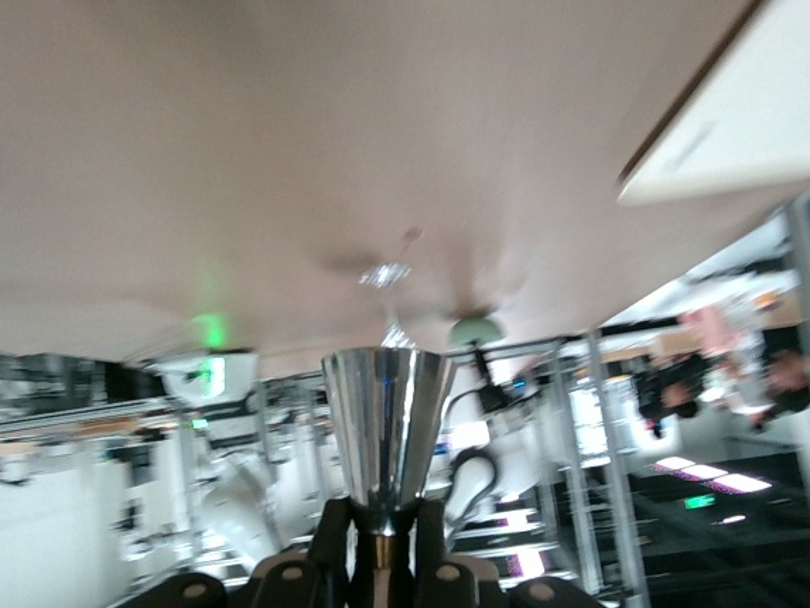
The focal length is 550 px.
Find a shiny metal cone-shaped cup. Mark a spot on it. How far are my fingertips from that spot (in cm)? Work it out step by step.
Where the fingertips would meet: pixel (382, 552), depth: about 16.4 cm
Shiny metal cone-shaped cup: pixel (386, 392), depth: about 15.6 cm
Forward = object depth - fingertip depth = 15.6 - 16.4 = -0.8 cm
Right of the fingertips: about 0.2 cm
Down from the fingertips: about -4.9 cm
Straight-line distance = sqrt(forward^2 + right^2 + down^2) = sqrt((-0.8)^2 + 0.2^2 + (-4.9)^2) = 5.0 cm
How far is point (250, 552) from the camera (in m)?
1.174
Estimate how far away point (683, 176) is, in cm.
53.7
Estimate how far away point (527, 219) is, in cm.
61.0
